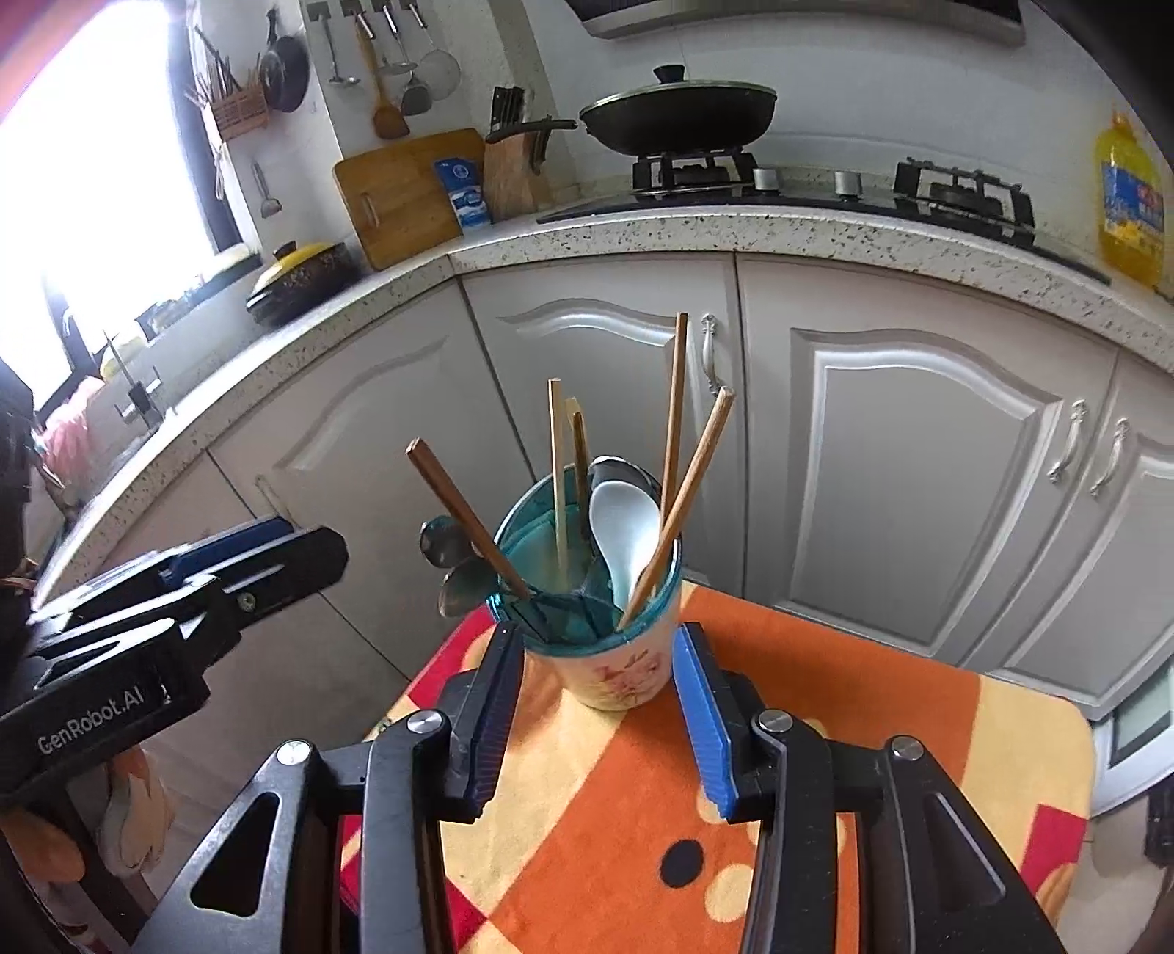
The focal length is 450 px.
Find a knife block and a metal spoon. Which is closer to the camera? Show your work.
Knife block: at (515, 190), depth ≈ 79.3 cm
Metal spoon: at (446, 548), depth ≈ 22.1 cm
Comparison: 22.1 < 79.3
Closer: metal spoon
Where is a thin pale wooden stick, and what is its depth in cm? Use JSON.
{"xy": [723, 405], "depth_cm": 14.1}
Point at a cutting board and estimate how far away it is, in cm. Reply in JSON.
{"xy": [393, 194], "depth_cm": 69.8}
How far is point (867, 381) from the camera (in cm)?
40.9
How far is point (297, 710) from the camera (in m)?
0.59
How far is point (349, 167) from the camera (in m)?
0.60
